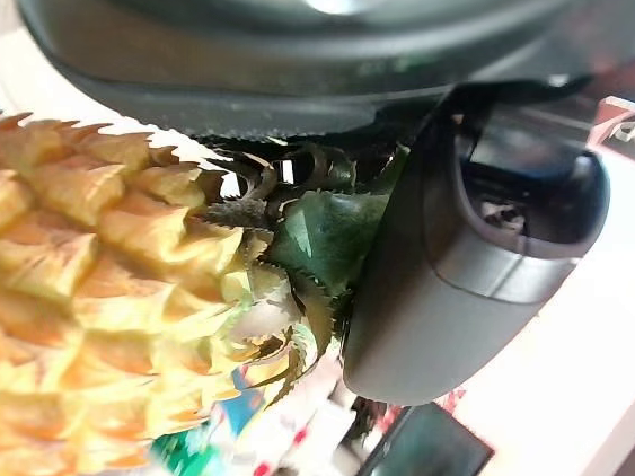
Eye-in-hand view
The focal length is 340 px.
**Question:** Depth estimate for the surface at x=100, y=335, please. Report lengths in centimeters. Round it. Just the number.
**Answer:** 7

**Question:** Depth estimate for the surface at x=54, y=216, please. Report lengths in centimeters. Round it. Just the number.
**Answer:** 8

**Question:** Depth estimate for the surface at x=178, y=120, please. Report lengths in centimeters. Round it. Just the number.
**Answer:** 6

